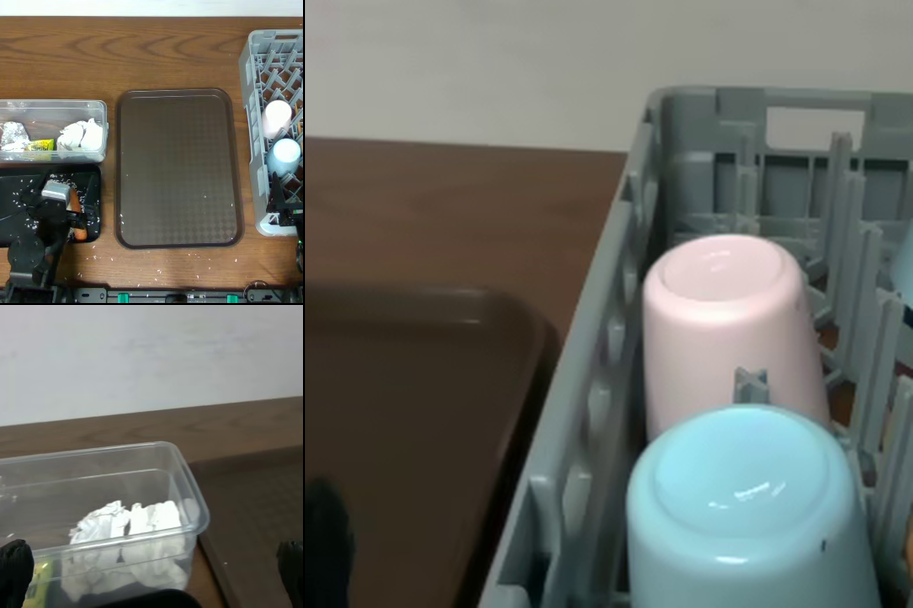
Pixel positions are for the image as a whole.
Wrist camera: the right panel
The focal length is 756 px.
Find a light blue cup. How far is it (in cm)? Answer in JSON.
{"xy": [746, 530], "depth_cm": 17.0}
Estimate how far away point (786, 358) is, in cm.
25.9
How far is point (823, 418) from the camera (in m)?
0.290
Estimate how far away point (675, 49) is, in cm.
57.6
